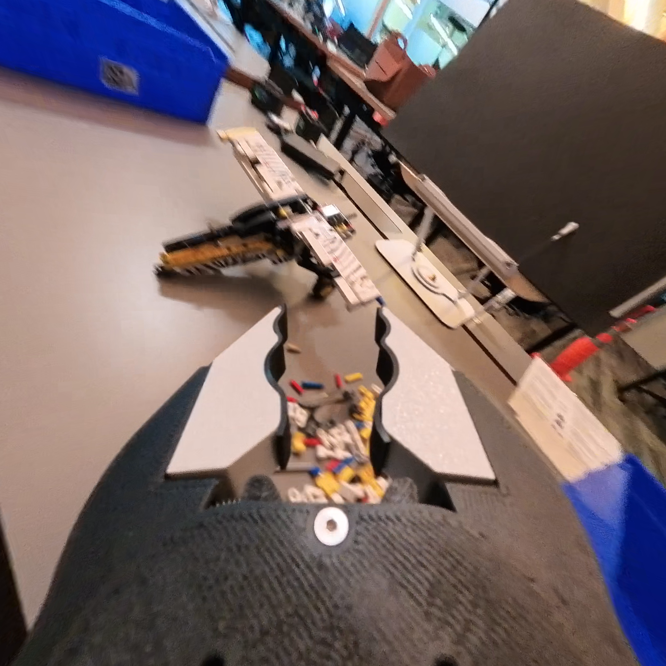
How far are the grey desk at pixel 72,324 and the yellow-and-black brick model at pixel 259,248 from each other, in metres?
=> 0.16 m
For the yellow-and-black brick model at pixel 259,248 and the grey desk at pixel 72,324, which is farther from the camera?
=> the yellow-and-black brick model
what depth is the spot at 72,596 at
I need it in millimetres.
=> 45 mm
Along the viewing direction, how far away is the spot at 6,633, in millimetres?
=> 119 mm
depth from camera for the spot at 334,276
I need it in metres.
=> 0.26 m
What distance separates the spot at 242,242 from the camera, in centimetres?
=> 28 cm
